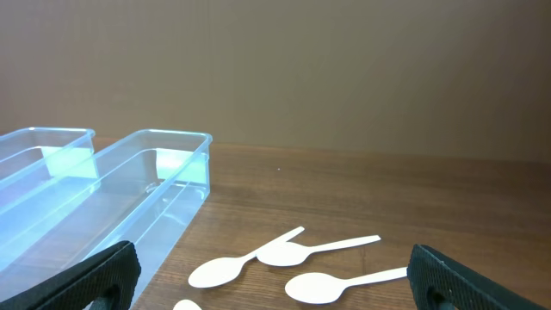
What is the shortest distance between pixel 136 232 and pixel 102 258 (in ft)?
0.656

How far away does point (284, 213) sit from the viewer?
16.22 inches

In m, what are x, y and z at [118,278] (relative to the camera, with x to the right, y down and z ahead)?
(-0.046, 0.037, 0.083)

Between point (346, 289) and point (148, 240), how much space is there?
0.213 meters

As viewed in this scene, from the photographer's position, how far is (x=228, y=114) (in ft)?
2.040

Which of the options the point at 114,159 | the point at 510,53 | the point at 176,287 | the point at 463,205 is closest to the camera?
the point at 176,287

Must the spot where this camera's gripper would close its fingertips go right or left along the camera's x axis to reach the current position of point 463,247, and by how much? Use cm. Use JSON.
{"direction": "right", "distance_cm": 24.3}

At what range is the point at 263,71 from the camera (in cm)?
57.0

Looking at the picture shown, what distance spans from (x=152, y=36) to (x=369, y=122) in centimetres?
48.2

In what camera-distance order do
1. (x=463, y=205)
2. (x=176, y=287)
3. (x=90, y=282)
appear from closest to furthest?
(x=90, y=282)
(x=176, y=287)
(x=463, y=205)

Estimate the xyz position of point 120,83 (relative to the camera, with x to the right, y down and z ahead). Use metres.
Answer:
(-0.343, -0.157, 0.623)

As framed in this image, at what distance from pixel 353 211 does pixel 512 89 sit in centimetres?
40.8

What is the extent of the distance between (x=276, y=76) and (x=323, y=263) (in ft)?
1.246

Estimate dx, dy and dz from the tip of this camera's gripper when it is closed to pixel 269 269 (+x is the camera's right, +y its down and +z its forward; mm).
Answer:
(-3, 96, 223)

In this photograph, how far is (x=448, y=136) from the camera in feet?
1.903

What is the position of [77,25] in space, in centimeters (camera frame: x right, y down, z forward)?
(-40.7, -26.8, 57.7)

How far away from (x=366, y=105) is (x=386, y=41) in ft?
0.409

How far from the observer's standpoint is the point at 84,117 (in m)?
0.675

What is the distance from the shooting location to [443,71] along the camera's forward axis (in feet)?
1.725

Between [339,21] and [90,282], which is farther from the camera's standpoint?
[339,21]

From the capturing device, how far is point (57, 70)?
630 mm

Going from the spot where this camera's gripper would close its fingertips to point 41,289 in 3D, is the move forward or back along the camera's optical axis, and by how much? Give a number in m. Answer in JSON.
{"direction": "back", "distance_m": 0.034}

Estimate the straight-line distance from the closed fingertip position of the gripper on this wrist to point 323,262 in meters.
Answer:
0.258

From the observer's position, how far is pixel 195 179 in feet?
1.316

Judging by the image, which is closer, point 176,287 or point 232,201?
point 176,287

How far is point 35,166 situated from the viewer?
34.4 centimetres
